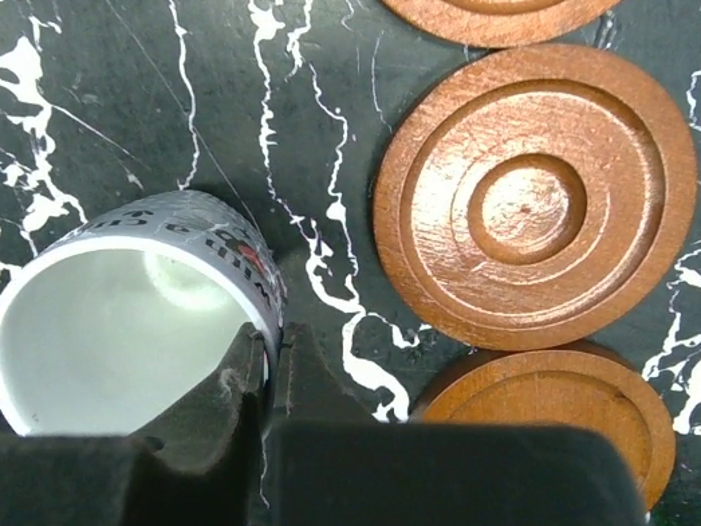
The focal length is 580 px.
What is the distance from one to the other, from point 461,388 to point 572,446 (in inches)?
8.03

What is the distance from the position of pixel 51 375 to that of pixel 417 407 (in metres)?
0.149

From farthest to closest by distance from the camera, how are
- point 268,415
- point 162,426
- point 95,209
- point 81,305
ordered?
point 95,209 → point 81,305 → point 268,415 → point 162,426

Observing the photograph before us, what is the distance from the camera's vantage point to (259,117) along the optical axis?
0.203 m

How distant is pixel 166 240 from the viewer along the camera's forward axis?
12.4cm

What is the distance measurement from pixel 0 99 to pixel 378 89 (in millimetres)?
135

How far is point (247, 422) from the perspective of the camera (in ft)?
0.291

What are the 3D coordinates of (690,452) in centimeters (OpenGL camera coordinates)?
(14.5, -8.1, -25.8)

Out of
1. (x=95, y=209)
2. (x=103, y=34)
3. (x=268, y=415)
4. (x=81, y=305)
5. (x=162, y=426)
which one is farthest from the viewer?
(x=95, y=209)

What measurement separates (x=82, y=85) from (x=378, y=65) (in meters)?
0.104

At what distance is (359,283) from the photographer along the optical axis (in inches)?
8.93

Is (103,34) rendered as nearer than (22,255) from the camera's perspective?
Yes

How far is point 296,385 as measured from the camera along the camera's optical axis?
9.9 centimetres

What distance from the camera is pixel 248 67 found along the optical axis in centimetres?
19.7

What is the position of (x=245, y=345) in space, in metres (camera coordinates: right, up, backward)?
(-0.022, -0.018, -0.122)

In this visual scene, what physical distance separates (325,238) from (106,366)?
0.093m

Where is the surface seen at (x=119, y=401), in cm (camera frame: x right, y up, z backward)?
(-6.5, -3.9, -15.9)

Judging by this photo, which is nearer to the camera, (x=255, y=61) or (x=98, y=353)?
(x=98, y=353)

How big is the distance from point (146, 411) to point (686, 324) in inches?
8.03

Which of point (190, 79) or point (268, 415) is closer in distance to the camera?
point (268, 415)

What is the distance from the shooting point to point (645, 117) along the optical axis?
0.195 m

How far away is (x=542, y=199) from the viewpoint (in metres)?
0.210

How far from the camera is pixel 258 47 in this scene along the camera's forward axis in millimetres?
195
